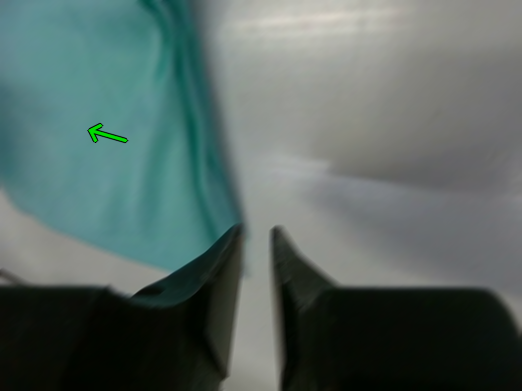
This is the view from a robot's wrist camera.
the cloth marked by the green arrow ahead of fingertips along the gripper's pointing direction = 11.1 centimetres
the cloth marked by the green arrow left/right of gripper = left
